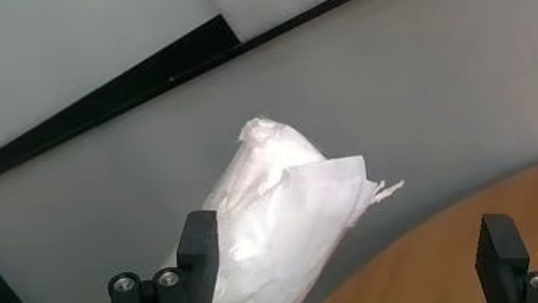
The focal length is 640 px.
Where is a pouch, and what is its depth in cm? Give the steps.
Position in the image: (268, 235)
Opposite edges: (208, 196), (313, 283)
Size in pixels = sqrt((313 - 208)^2 + (283 - 196)^2) = 136 px
True size: about 4.5 cm
Distance = focal length * true size / size in pixels = 640 * 4.5 / 136 = 21.2 cm
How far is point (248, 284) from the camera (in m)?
0.198
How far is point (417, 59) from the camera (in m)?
0.686
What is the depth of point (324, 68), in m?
0.772
